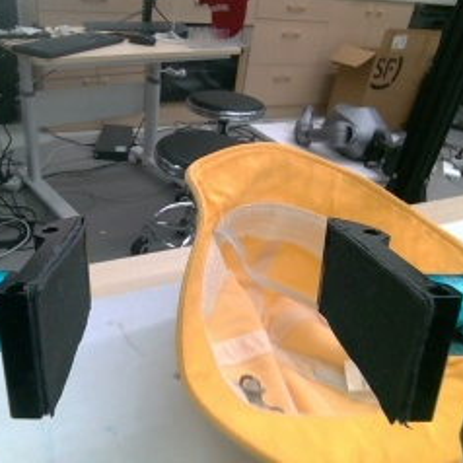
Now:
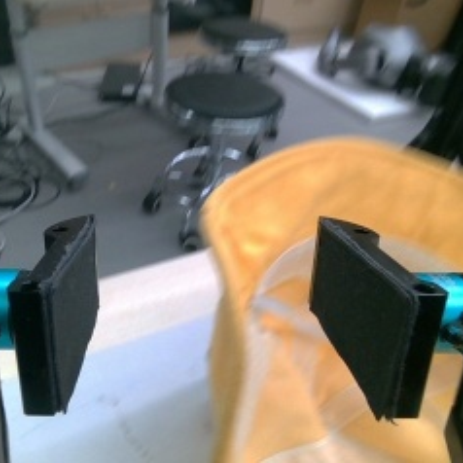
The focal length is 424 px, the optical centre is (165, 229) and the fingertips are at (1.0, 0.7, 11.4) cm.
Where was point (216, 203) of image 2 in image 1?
[194, 172]
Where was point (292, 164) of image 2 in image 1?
[242, 153]
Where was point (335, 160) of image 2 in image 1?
[269, 154]
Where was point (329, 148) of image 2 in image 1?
[268, 147]
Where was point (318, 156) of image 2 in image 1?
[259, 150]
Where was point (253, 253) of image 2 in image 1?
[215, 200]
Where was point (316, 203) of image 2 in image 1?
[256, 179]
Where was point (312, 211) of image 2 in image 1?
[254, 184]
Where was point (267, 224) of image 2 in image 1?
[224, 187]
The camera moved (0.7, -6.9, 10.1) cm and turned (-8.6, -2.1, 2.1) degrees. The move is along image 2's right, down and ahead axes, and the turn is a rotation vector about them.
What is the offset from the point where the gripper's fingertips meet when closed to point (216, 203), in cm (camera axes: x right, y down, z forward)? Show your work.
Match in image 1: (194, 172)
Lens distortion: small
Without the rotation = (194, 172) rotated by (8.6, 2.1, -2.1) degrees = (208, 104)
Shift in y = 104 - 203 = -99 px
Pixels from centre = 104 - 229 = -125 px
Depth = (focal length · move down - pixels from centre · move ahead) / shift = (424 · (-6.9) - (-125) · 10.1) / (-99) = (-2925.6 - (-1262.5)) / (-99) = -1663.1 / (-99) = 16.8 cm
Right of the camera = (x - centre x) · depth / focal length = (216 - 165) · 16.8 / 424 = 2.0 cm
Down from the camera = (y - centre y) · depth / focal length = (203 - 229) · 16.8 / 424 = -1.0 cm
Offset = (right, down, depth) - fingertips = (2.0, -1.0, 16.8) - (1.0, 0.7, 11.4) = (1.0, -1.7, 5.4) cm
Would closing now pinch that exact spot? no
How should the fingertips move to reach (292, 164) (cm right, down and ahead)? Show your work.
Match in image 1: (242, 153)
Lens distortion: small
Without the rotation = (242, 153) rotated by (8.6, 2.1, -2.1) degrees = (257, 81)
Shift in y = 81 - 164 = -83 px
Pixels from centre = 81 - 229 = -148 px
Depth = (focal length · move down - pixels from centre · move ahead) / shift = (424 · (-6.9) - (-148) · 10.1) / (-83) = (-2925.6 - (-1494.8)) / (-83) = -1430.8 / (-83) = 17.2 cm
Right of the camera = (x - centre x) · depth / focal length = (292 - 165) · 17.2 / 424 = 5.2 cm
Down from the camera = (y - centre y) · depth / focal length = (164 - 229) · 17.2 / 424 = -2.6 cm
Offset = (right, down, depth) - fingertips = (5.2, -2.6, 17.2) - (1.0, 0.7, 11.4) = (4.2, -3.3, 5.8) cm
Would closing now pinch that exact spot? no
